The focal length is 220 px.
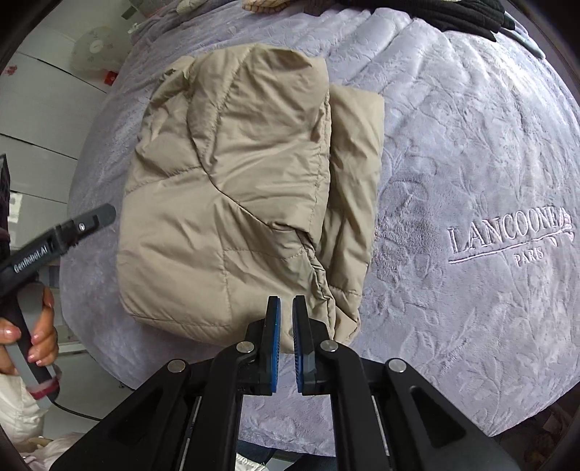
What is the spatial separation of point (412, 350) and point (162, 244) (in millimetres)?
233

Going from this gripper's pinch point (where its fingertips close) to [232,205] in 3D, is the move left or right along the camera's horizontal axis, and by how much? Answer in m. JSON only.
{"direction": "left", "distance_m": 0.037}

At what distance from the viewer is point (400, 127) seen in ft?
0.619

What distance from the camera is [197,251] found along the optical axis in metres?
0.158

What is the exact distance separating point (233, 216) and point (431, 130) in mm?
218

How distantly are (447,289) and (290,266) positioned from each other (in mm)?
141

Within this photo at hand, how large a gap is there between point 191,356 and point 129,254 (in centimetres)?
17.3

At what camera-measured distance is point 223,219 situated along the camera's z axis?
0.153 meters

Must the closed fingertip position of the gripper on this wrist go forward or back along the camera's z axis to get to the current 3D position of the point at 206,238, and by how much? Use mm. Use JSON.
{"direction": "forward", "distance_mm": 28}

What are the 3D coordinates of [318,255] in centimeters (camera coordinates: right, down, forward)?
(2.4, 0.7, 16.1)

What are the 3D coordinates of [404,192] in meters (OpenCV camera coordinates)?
(0.108, -0.048, 0.176)

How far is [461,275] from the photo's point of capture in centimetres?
14.9

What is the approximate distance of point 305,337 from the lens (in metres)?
0.076

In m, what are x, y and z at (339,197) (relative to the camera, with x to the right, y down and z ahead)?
(0.042, -0.037, 0.162)

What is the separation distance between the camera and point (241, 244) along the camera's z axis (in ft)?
0.510

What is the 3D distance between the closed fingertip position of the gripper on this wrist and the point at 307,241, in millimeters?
45

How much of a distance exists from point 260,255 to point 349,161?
102 millimetres

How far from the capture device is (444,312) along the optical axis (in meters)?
0.152

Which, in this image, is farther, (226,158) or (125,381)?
(125,381)

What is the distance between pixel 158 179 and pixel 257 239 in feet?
0.400

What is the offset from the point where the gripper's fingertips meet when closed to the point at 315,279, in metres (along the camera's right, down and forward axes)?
(0.020, -0.013, 0.022)

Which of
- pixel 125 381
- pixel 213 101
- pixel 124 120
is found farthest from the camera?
pixel 124 120

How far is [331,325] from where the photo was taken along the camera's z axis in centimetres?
14.5

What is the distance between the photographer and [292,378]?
0.627 ft

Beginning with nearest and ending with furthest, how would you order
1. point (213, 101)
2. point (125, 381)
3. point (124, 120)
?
point (213, 101)
point (125, 381)
point (124, 120)

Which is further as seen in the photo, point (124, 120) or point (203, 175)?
point (124, 120)

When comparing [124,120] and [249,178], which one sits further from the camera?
[124,120]
